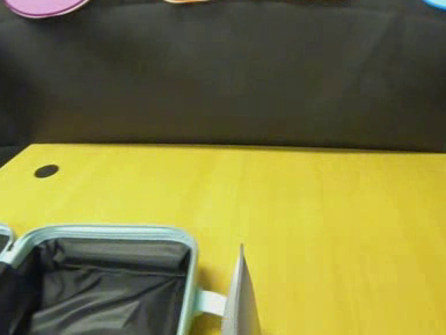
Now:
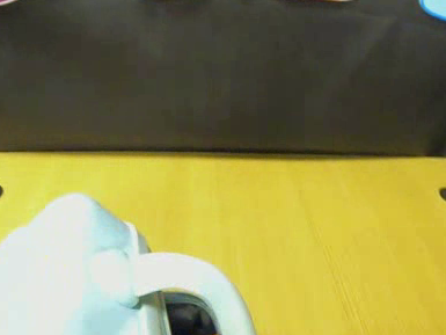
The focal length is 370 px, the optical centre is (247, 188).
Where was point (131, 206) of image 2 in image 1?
[160, 181]
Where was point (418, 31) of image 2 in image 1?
[422, 23]
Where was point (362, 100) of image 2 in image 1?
[379, 92]
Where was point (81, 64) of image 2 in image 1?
[127, 64]
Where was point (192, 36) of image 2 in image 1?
[216, 38]
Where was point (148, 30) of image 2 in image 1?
[179, 33]
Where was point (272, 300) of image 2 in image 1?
[265, 256]
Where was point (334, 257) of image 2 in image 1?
[336, 226]
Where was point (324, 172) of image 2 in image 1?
[346, 160]
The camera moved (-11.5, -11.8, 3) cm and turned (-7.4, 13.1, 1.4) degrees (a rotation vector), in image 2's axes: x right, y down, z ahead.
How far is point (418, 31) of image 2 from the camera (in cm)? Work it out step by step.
Match in image 1: (422, 23)
Lens distortion: too large to triangulate
Estimated depth ≈ 55.7 cm
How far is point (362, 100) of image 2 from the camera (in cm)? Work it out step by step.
Match in image 1: (379, 92)
Lens distortion: too large to triangulate
Estimated depth ≈ 64.0 cm
